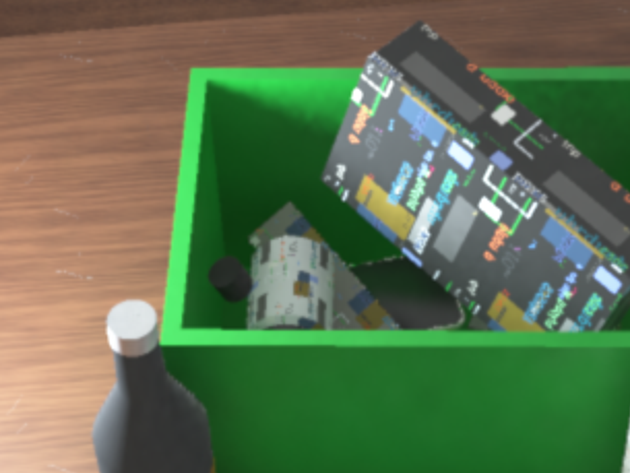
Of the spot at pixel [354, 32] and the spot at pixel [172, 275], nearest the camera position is the spot at pixel [172, 275].
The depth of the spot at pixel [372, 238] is 1.5 meters.
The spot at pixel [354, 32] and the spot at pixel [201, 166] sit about 0.4 meters from each other.
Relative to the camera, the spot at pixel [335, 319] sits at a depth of 1.3 meters.
